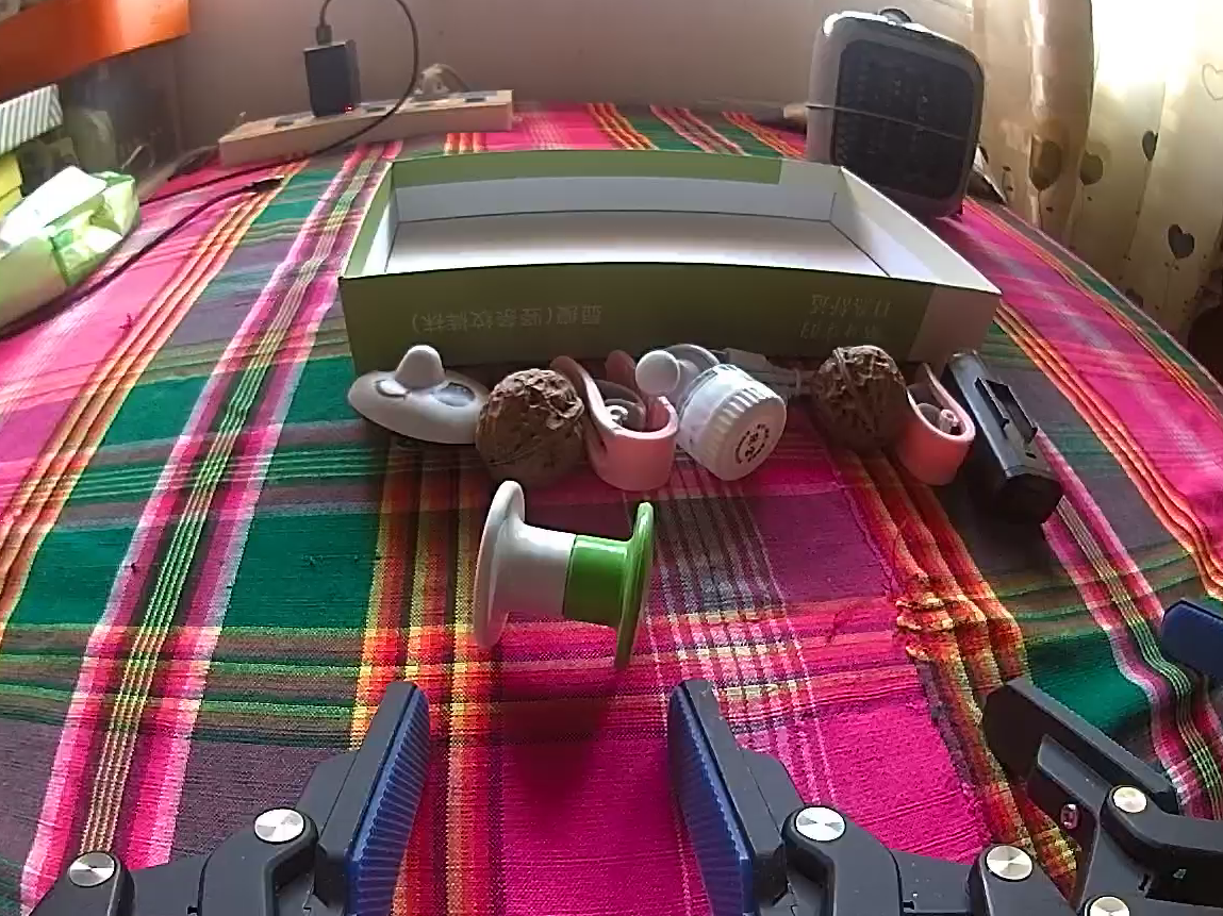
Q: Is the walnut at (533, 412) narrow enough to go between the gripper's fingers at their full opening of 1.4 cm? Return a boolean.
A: false
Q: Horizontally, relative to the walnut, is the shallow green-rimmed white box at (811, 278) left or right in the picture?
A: right
